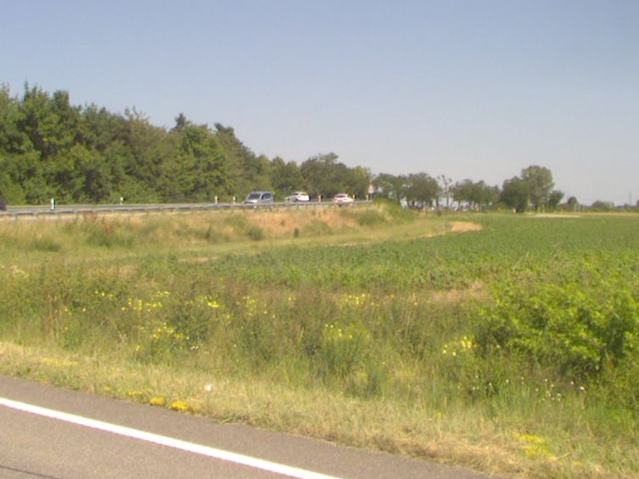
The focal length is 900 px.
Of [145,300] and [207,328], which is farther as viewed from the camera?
[145,300]

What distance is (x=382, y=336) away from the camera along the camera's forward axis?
10376 millimetres

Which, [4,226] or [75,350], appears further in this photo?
[4,226]

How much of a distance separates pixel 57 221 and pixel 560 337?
45915 mm

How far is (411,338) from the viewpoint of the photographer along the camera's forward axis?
32.8 feet

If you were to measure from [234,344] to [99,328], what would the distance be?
218cm

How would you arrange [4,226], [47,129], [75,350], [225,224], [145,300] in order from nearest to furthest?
[75,350] < [145,300] < [4,226] < [225,224] < [47,129]

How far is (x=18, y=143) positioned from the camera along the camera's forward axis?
227 ft

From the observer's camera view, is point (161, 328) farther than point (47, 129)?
No

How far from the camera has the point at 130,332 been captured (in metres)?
11.3

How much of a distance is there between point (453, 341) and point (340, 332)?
5.97 feet

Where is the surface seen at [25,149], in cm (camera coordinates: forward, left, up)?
(6924, 2348, 685)

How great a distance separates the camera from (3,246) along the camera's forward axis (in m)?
39.8

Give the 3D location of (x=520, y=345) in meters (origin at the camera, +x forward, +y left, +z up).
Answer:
(9.38, -2.01, -1.02)

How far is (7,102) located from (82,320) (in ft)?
227

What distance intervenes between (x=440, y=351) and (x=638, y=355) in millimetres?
2233

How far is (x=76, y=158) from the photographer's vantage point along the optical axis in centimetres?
7178

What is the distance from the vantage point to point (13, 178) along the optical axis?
2638 inches

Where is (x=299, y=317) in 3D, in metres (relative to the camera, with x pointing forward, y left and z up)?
(10.58, 0.26, -0.87)

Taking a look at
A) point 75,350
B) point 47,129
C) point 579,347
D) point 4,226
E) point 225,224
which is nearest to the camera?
point 579,347

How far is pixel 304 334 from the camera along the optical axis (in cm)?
1027

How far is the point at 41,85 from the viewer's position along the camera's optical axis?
72.6m

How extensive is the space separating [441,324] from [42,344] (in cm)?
513
